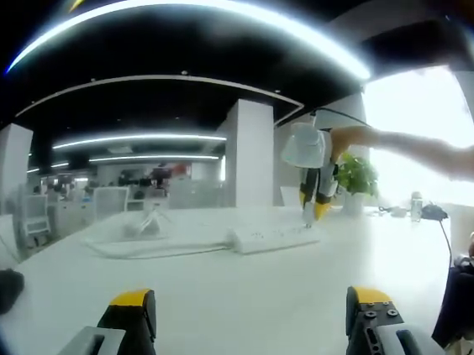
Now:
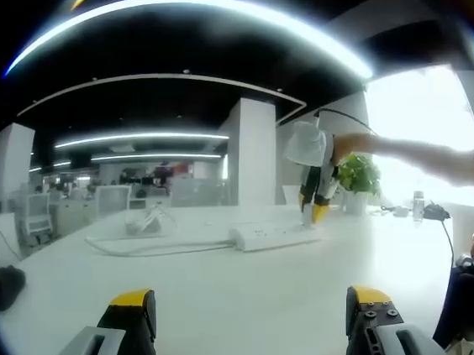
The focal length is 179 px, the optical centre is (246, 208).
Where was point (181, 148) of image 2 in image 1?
[178, 149]
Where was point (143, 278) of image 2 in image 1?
[142, 279]
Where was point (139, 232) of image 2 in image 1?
[138, 234]
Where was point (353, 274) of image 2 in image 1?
[352, 275]
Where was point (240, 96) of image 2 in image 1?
[238, 97]
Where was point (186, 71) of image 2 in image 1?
[184, 73]
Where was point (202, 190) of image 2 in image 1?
[199, 192]
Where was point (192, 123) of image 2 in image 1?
[190, 125]
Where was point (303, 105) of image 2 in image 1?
[301, 106]
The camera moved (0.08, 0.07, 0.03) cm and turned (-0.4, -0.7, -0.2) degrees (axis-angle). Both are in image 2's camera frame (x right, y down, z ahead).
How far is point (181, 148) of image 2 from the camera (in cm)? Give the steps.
In image 1: (178, 149)
Lens distortion: too large to triangulate
Depth by eye ~ 424.2 cm
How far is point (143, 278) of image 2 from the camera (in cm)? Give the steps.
In image 1: (142, 279)
Lens distortion: too large to triangulate
Depth by eye ~ 18.7 cm
